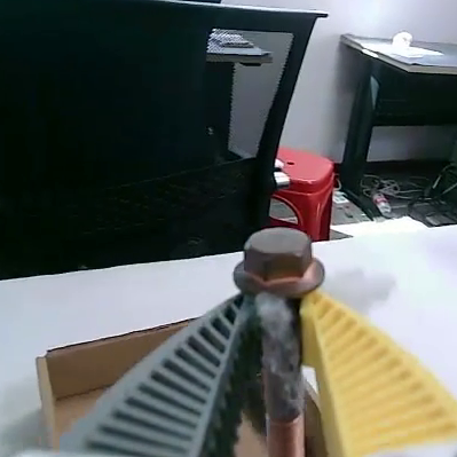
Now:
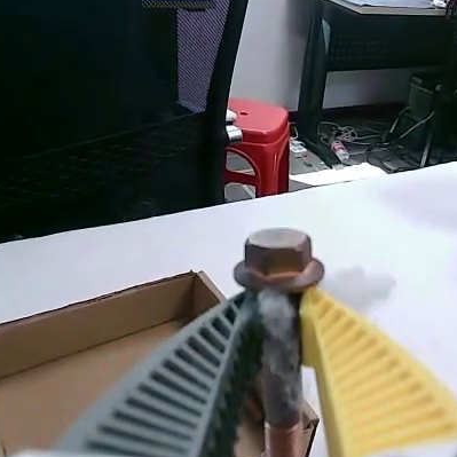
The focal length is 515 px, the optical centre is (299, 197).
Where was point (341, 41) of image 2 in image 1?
[388, 98]
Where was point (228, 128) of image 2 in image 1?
[276, 175]
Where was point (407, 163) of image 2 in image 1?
[449, 219]
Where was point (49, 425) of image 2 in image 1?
hidden
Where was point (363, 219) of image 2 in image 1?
[408, 269]
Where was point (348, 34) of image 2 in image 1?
[396, 92]
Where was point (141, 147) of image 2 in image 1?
[194, 189]
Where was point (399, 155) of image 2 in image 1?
[441, 211]
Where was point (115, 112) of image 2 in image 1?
[173, 155]
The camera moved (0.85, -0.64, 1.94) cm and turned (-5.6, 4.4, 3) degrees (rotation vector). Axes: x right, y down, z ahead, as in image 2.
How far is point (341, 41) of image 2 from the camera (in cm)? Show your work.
Same point in image 1: (388, 98)
Lens distortion: small
Without the rotation = (388, 98) rotated by (5.6, -4.4, -3) degrees = (343, 42)
Shift in x = 343 − 341 = 2 px, too small to triangulate
Depth by eye ≈ 203.4 cm
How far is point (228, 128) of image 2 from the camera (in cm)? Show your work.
Same point in image 1: (276, 175)
Lens distortion: small
Without the rotation = (276, 175) rotated by (5.6, -4.4, -3) degrees = (233, 126)
Shift in x = 233 − 228 = 5 px, too small to triangulate
Depth by eye ≈ 94.7 cm
